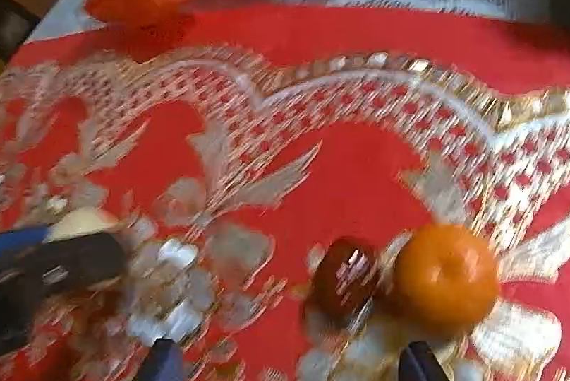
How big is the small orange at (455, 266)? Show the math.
Physical size ~ 2.9 cm
Endpoints: (415, 320), (478, 236)
Size in pixels = sqrt((478 - 415)**2 + (320 - 236)**2) = 105 px
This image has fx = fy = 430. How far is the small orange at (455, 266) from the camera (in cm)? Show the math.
Distance from the camera = focal length * physical size / size in pixels = 430 * 2.9 / 105 = 11.9 cm
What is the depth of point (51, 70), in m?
0.319
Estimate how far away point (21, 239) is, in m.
0.157
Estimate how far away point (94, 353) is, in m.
0.177
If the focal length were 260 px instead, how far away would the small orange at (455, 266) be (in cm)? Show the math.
Distance from the camera = focal length * physical size / size in pixels = 260 * 2.9 / 105 = 7.2 cm
